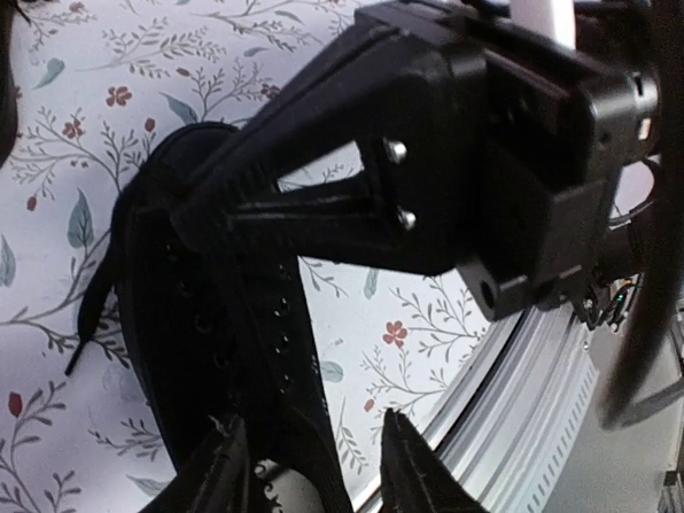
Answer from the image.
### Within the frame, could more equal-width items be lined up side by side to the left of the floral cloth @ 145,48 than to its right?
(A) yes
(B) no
(B)

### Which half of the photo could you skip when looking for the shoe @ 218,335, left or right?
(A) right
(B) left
(A)

